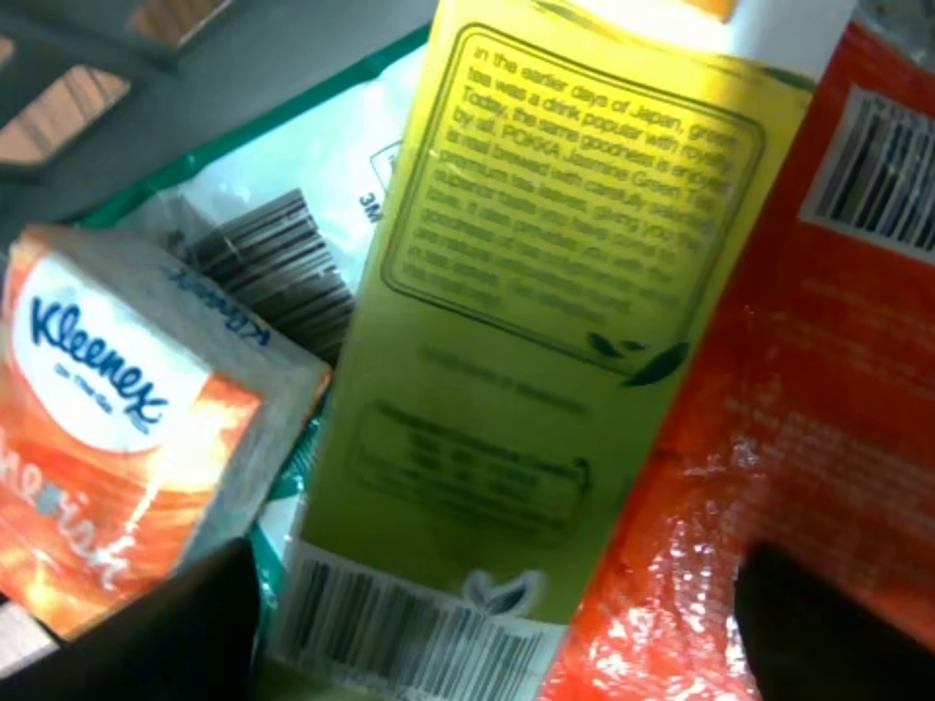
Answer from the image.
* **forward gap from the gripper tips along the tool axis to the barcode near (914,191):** 1.8 cm
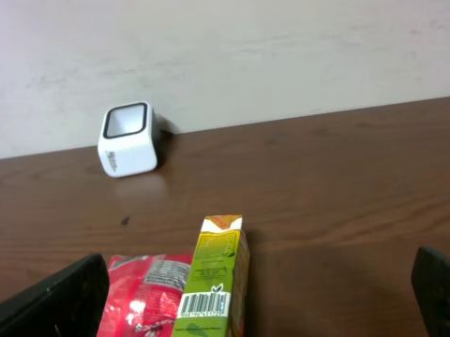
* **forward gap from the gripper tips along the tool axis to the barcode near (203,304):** 8.3 cm
